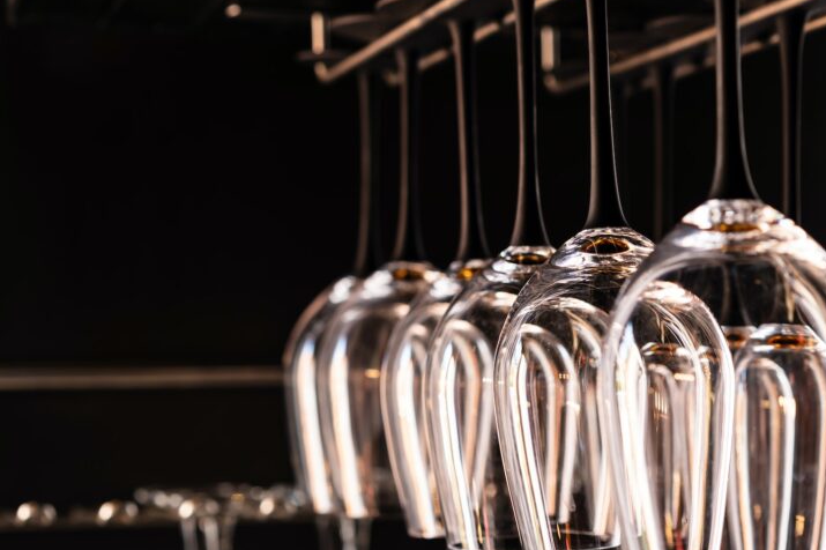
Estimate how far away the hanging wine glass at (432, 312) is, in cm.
105.8
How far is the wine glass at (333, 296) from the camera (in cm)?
116.5
